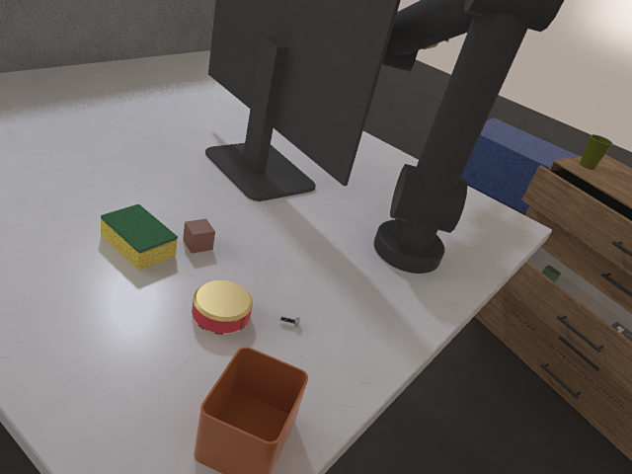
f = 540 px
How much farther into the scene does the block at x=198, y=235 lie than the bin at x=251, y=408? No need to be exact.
21 cm
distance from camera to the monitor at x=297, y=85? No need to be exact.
100 cm
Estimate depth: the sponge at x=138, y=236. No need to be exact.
83 cm
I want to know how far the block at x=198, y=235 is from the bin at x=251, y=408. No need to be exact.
32 cm
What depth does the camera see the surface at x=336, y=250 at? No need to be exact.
99 cm
